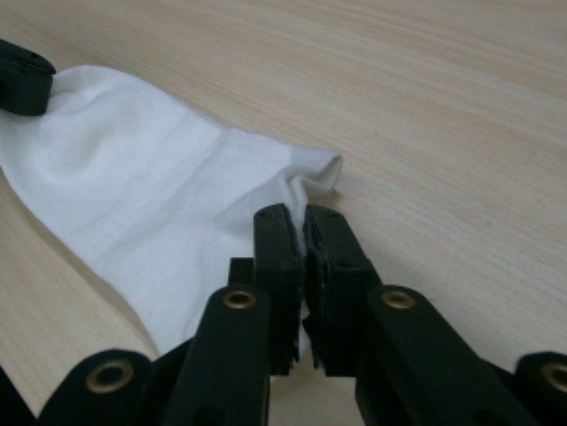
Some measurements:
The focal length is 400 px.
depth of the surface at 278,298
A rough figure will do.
8 cm.
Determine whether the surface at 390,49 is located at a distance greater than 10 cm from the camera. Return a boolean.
True
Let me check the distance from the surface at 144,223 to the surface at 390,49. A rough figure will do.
13 cm.
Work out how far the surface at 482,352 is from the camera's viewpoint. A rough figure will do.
12 cm.
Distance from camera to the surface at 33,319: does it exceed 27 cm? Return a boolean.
False
